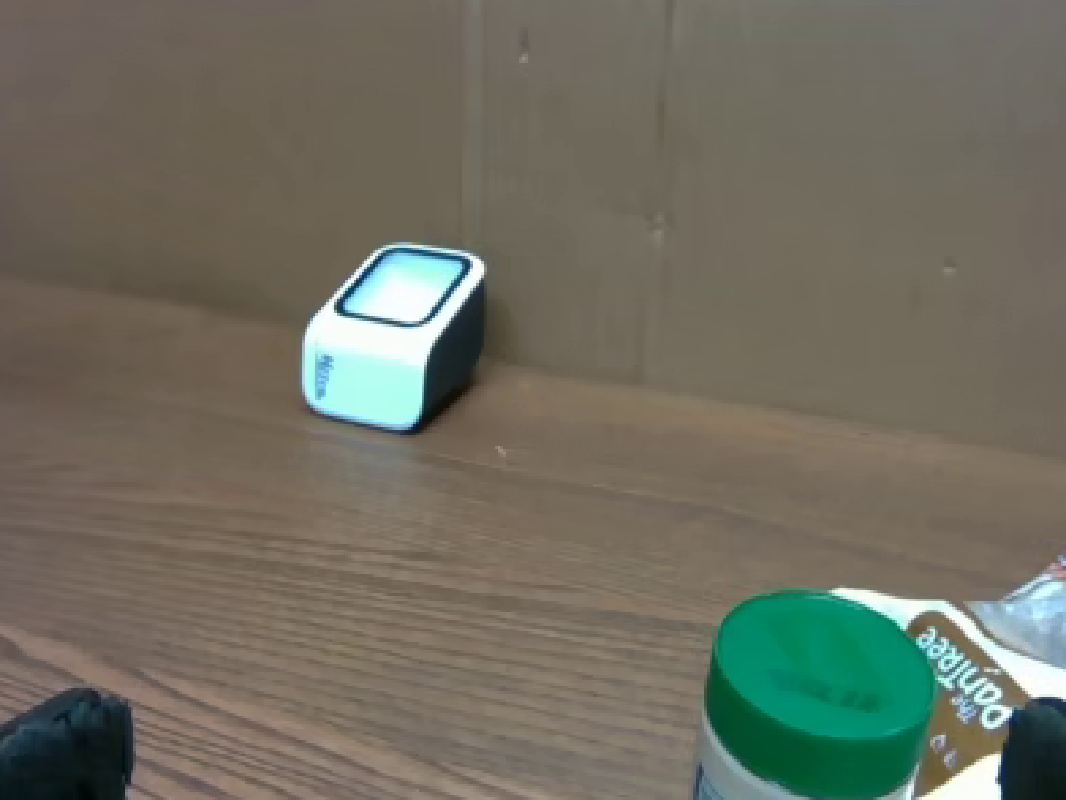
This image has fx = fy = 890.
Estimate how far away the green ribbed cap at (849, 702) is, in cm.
24.2
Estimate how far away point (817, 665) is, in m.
0.26
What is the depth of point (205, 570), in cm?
42.8
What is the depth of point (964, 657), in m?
0.35
